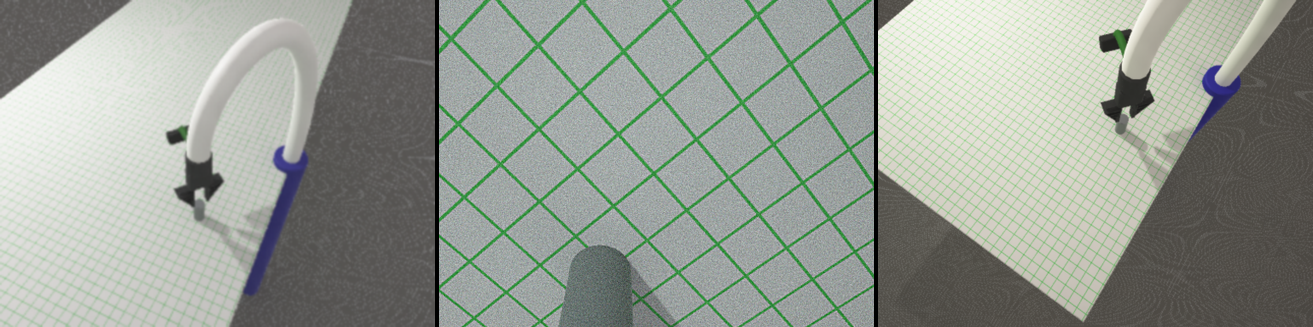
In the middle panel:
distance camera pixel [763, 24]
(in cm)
14.9
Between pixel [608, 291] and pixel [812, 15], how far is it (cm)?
11.6
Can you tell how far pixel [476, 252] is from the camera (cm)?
16.8
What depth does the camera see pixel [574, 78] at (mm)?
149
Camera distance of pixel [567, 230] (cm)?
16.8
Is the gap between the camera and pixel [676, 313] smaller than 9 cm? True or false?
False
